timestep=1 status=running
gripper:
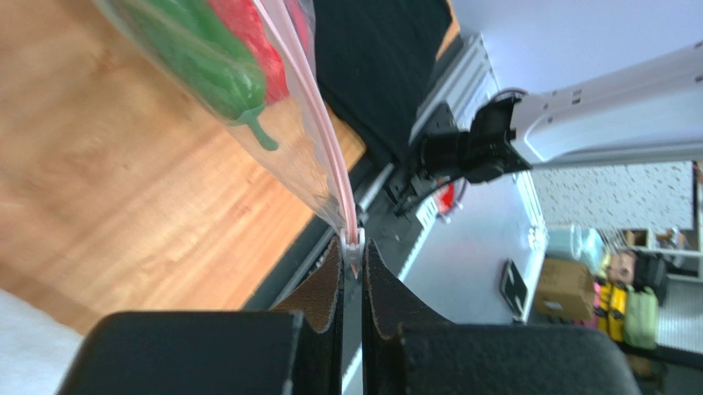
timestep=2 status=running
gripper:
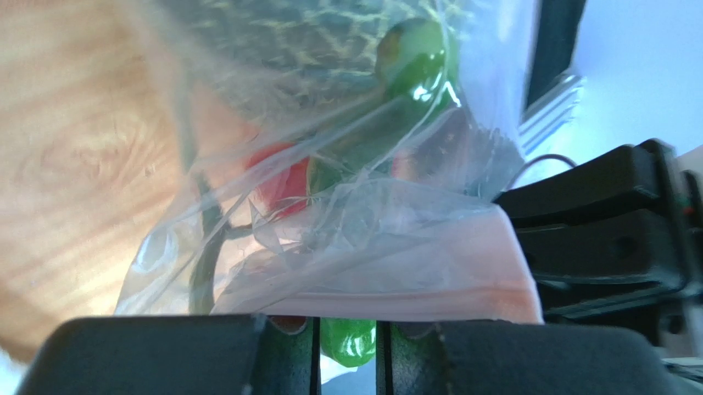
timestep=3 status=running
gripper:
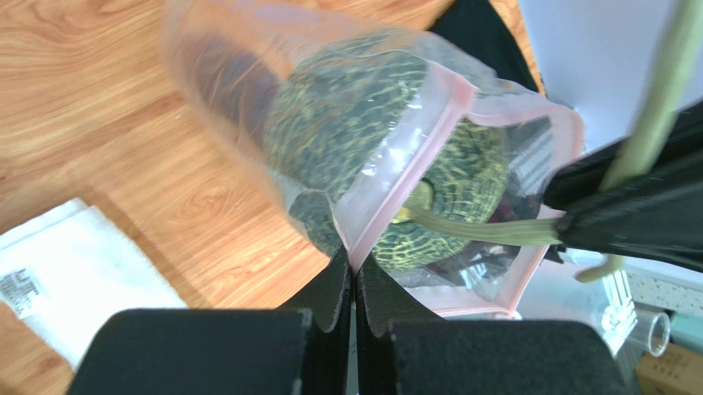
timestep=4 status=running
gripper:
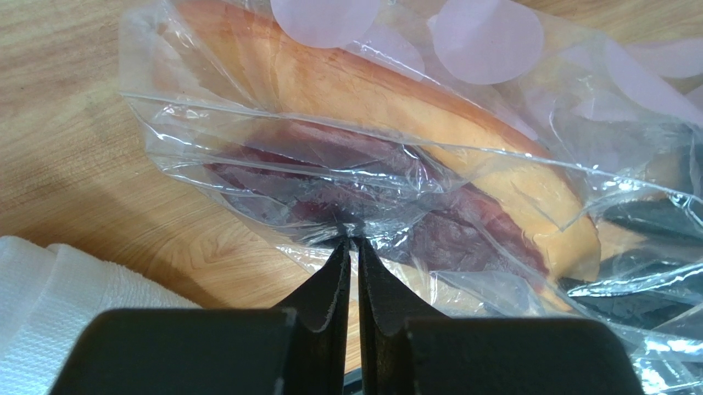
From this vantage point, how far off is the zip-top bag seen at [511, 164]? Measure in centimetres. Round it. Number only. 20
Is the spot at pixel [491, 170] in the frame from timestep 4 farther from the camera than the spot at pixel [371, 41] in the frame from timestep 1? no
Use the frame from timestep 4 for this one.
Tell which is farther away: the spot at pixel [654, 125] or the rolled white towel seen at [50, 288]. spot at pixel [654, 125]
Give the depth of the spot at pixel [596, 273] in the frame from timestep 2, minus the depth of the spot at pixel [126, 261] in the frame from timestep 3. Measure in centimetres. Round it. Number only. -18
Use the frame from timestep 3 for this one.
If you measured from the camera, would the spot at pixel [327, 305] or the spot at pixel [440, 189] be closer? spot at pixel [327, 305]
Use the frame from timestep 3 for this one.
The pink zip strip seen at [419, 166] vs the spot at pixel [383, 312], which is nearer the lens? spot at pixel [383, 312]
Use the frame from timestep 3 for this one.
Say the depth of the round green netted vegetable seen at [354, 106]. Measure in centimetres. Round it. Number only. 12
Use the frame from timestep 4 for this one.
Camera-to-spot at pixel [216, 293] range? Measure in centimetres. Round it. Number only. 18
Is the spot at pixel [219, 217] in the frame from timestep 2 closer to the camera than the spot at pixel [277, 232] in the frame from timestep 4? no
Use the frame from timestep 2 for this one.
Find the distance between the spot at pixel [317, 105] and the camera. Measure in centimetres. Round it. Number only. 23
